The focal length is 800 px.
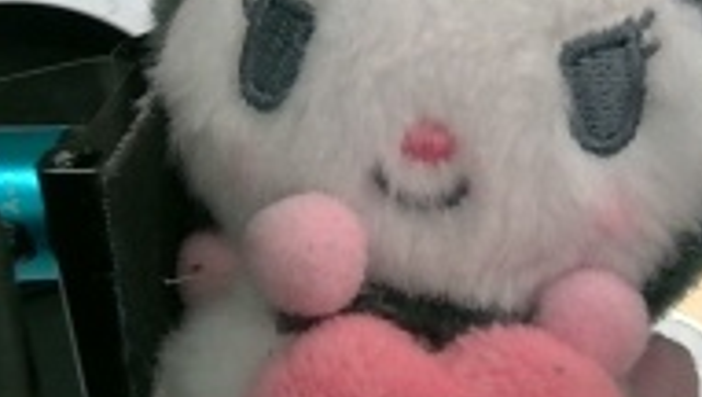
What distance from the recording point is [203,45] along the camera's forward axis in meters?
0.082

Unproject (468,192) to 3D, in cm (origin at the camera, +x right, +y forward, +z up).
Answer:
(1.1, 7.5, 0.1)

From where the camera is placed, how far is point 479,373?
0.065 metres

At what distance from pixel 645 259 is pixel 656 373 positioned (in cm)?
1.3

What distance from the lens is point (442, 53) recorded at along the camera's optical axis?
74 mm

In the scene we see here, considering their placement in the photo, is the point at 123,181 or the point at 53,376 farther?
the point at 53,376

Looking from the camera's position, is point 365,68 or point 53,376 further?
point 53,376

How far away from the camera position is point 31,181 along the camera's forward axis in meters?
0.086

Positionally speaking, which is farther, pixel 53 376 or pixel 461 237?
pixel 53 376

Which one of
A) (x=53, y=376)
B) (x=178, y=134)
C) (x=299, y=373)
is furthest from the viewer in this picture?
(x=53, y=376)

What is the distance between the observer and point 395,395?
6.3 cm

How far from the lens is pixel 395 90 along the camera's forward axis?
75mm

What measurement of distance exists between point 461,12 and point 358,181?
0.019 m

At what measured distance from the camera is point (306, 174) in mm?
78

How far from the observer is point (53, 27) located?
352 millimetres

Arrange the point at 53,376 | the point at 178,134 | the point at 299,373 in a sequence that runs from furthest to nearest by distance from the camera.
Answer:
the point at 53,376 > the point at 178,134 > the point at 299,373

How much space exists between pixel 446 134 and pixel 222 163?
0.077 ft

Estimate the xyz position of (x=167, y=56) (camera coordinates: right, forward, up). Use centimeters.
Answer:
(-2.0, 8.7, 1.5)

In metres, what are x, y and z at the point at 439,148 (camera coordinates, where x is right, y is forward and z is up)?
(0.008, 0.075, 0.005)

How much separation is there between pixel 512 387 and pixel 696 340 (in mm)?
287

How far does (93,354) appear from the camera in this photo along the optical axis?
0.287 ft

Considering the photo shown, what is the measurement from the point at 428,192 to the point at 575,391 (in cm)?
2.2
